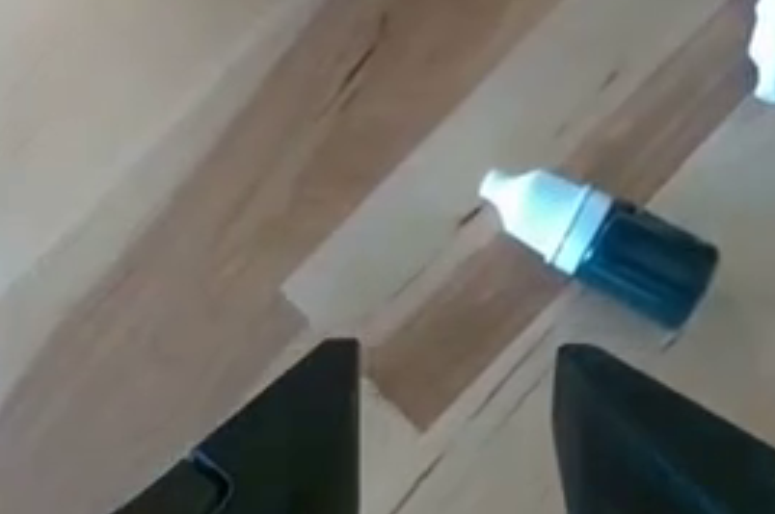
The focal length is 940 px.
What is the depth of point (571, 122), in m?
0.205
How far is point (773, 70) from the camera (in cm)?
19.1
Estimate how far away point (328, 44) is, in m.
0.213
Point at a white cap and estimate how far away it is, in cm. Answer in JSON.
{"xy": [547, 206], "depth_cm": 18.9}
